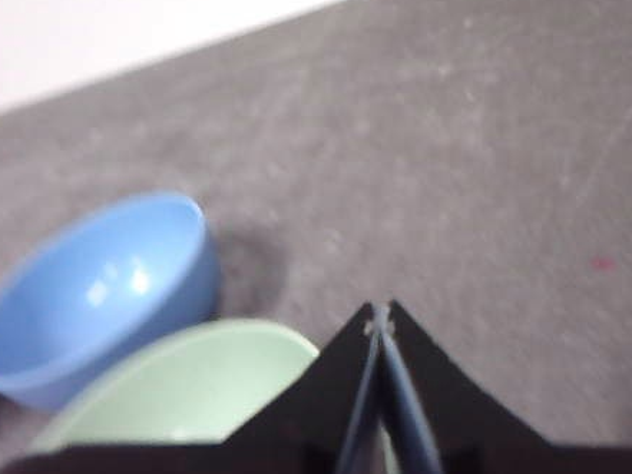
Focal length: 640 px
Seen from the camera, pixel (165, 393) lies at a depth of 0.298 meters.
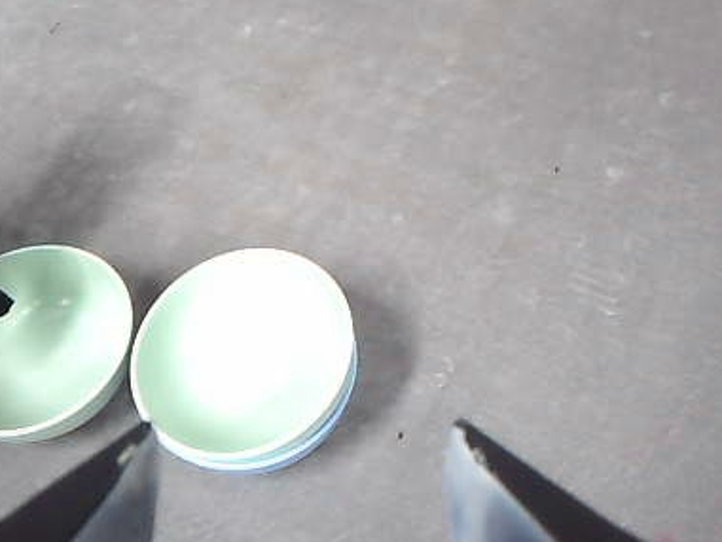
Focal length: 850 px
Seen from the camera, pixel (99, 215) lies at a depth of 0.634 meters.
